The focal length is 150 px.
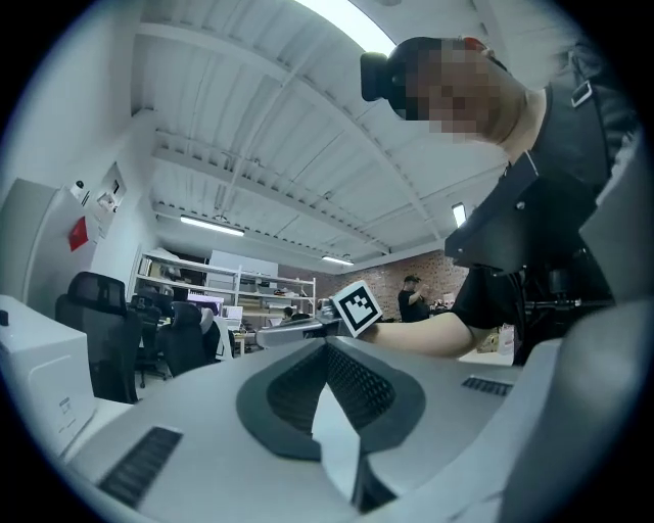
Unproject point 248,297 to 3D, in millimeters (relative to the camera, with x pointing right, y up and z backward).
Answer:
(-2224, -1162, -3956)

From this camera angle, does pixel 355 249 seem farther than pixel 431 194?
Yes

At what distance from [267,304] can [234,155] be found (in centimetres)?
381.5

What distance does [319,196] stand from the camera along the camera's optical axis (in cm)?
320.3

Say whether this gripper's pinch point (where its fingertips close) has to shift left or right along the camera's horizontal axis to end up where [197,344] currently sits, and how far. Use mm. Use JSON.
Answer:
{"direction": "left", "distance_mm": 1235}

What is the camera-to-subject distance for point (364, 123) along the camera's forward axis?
5.605 ft

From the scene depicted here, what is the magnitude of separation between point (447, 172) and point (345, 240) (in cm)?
362.9

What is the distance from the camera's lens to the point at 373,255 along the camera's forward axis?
670.2 cm

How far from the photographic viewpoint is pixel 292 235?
4963 millimetres

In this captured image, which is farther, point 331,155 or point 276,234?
point 276,234

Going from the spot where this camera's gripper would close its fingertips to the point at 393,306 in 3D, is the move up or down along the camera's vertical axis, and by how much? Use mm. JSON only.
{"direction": "down", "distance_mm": 1878}

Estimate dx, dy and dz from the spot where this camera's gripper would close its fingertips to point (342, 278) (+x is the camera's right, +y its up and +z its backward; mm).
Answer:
(706, -1072, -7639)

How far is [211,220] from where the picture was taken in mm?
3753

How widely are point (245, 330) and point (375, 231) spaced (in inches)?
188.76

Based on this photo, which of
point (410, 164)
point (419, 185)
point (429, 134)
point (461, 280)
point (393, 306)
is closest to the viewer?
point (429, 134)

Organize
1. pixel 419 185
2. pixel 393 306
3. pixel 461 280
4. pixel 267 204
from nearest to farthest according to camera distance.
pixel 419 185, pixel 267 204, pixel 461 280, pixel 393 306

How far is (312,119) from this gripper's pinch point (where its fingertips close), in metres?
2.452

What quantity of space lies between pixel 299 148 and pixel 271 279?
11.898 ft

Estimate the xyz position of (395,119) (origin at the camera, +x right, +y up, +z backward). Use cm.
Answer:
(92.0, 188.4, -160.5)

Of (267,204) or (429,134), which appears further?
(267,204)

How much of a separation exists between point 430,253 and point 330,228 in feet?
12.150

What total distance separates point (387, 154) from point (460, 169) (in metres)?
1.596

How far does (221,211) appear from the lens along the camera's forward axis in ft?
11.533

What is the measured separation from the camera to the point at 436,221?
406.5 cm

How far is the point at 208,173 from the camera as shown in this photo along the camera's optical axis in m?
2.106

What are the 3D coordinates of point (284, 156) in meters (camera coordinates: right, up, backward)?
(-0.722, 1.631, -2.232)

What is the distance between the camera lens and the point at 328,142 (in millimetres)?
2020
